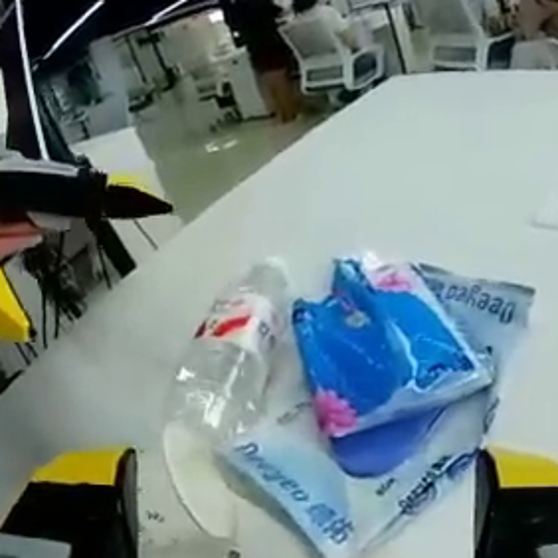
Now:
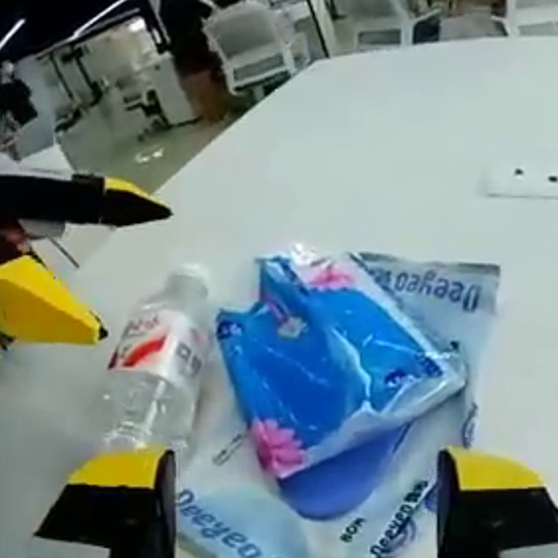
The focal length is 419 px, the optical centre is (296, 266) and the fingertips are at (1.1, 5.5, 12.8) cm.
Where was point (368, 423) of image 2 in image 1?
[411, 401]
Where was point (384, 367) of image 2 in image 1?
[429, 359]
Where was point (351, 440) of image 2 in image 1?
[395, 413]
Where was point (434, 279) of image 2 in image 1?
[478, 293]
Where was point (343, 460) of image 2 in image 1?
[385, 429]
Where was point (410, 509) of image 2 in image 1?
[434, 475]
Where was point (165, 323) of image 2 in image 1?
[248, 304]
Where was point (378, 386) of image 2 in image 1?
[422, 374]
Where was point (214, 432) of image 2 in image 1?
[281, 398]
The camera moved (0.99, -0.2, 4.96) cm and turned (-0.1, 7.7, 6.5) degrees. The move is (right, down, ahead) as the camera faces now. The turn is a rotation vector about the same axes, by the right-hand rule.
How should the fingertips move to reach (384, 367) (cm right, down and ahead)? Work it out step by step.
Same point in image 1: (429, 359)
Lens distortion: too large to triangulate
Depth by eye: about 19.2 cm
Right of the camera: about 4.2 cm
Down from the camera: about 4.8 cm
Offset = (right, down, depth) - fingertips = (4.2, 4.8, 19.2) - (1.1, 5.5, 12.8) = (3.1, -0.7, 6.4) cm
If I closed now, would that point be between the fingertips? no
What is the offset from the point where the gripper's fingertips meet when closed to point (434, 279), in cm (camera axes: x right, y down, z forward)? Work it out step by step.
Same point in image 1: (478, 293)
Lens distortion: too large to triangulate
Depth by eye: about 23.9 cm
Right of the camera: about 8.2 cm
Down from the camera: about 0.8 cm
Offset = (right, down, depth) - fingertips = (8.2, 0.8, 23.9) - (1.1, 5.5, 12.8) = (7.1, -4.7, 11.1) cm
If I closed now, would that point be between the fingertips? no
